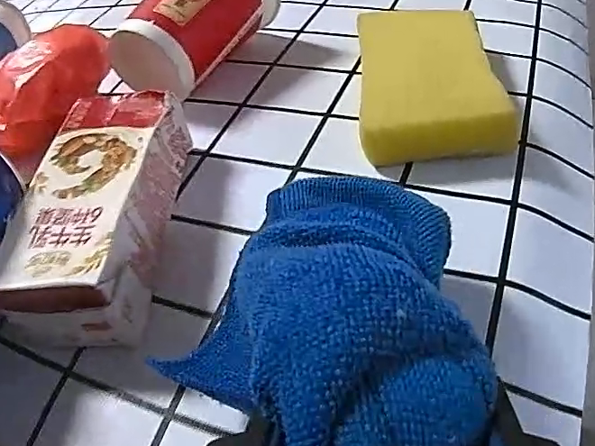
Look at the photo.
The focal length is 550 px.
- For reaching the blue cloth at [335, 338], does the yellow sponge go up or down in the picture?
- Down.
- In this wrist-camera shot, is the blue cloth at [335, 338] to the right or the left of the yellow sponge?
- Left.
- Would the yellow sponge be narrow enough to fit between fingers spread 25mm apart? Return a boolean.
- False
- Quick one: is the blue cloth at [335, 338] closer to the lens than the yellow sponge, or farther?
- Closer.
